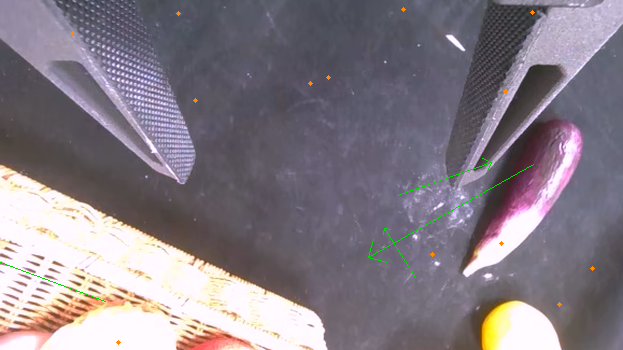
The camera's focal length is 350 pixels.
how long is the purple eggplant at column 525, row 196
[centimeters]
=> 14.9 cm
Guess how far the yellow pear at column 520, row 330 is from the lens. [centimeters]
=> 32.6 cm
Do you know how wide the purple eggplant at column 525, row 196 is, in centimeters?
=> 4.2 cm
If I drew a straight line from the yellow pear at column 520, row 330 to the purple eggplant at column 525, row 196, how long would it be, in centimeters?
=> 12.7 cm
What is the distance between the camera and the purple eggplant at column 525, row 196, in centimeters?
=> 32.1 cm
